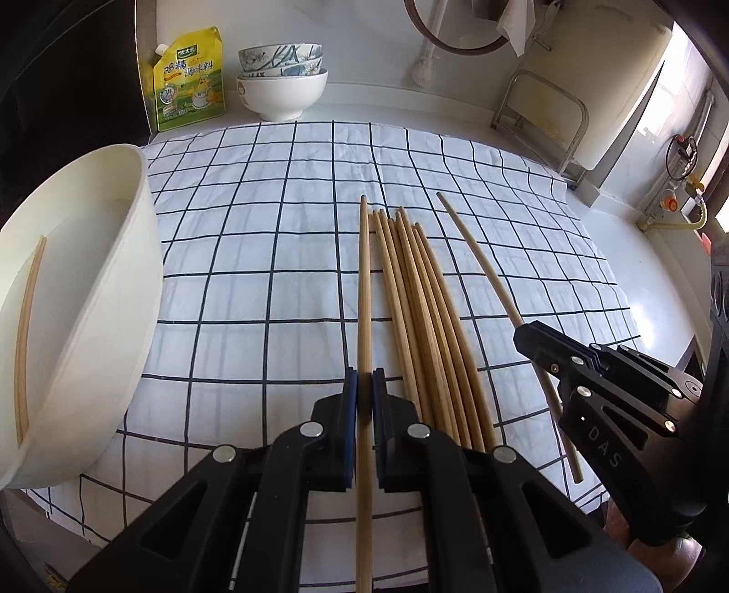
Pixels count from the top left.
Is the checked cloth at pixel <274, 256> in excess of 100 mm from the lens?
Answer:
yes
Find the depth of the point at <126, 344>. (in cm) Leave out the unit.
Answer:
10.0
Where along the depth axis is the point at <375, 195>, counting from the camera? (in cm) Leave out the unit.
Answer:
24.6
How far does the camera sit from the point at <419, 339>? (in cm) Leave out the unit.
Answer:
16.5
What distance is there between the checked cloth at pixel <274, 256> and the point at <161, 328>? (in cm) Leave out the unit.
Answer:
9.6
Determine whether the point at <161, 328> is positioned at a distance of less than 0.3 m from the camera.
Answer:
yes
